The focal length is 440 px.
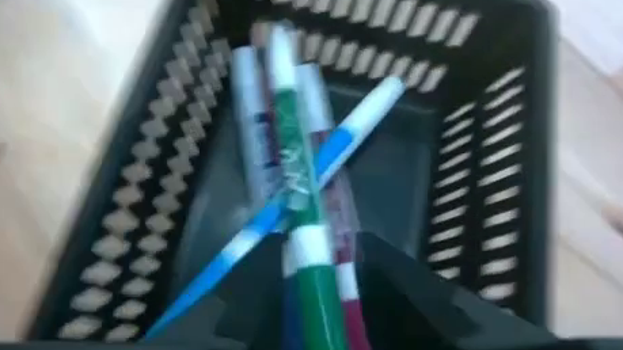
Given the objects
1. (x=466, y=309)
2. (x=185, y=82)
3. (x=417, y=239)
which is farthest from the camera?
(x=417, y=239)

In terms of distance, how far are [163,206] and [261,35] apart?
75 mm

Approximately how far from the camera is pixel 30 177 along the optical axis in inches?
5.98

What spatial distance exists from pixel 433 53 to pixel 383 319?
0.109 metres

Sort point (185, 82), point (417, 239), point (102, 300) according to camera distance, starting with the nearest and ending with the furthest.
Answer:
1. point (102, 300)
2. point (185, 82)
3. point (417, 239)

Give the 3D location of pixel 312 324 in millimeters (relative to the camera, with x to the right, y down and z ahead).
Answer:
(0, 34, 100)

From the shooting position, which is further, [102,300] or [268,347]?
[102,300]

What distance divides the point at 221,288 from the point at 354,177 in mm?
99

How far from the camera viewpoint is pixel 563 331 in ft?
0.530

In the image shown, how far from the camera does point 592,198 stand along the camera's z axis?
18.3cm

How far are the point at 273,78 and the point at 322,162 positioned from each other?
0.033 m

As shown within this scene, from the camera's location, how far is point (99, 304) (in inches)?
4.18

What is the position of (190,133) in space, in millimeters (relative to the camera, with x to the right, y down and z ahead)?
(-40, -14, 143)

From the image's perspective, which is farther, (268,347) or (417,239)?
(417,239)

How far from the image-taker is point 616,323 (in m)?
0.166

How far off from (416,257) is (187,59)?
0.102 meters

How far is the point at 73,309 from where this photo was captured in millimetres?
98

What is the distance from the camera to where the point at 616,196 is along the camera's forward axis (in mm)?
185

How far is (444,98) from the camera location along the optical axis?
0.571 ft

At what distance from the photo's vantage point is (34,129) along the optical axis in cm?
15.8

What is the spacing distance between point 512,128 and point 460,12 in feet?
0.138

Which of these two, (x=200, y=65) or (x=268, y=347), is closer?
(x=268, y=347)

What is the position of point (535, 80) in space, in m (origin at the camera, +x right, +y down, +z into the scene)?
(0.064, -0.027, 0.131)
